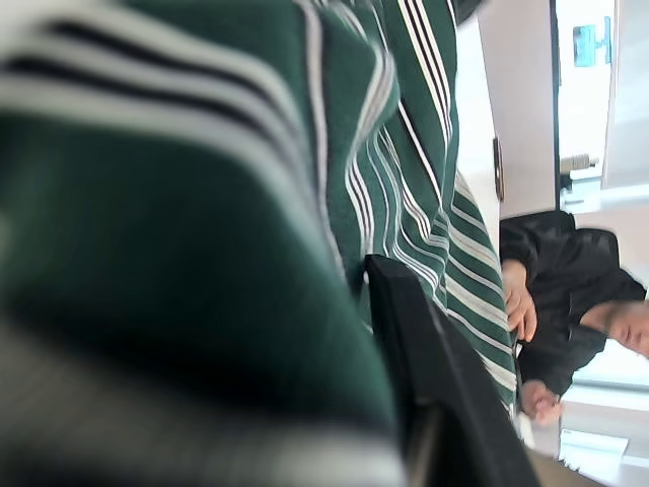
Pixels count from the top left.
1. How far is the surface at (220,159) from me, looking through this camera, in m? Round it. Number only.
0.07
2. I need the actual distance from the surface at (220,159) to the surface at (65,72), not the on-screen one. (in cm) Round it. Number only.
4
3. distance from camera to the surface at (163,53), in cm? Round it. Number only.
7
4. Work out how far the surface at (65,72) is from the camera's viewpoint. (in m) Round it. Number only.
0.06
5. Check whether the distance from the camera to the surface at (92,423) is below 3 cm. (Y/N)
N
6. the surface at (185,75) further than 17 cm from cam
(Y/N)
N
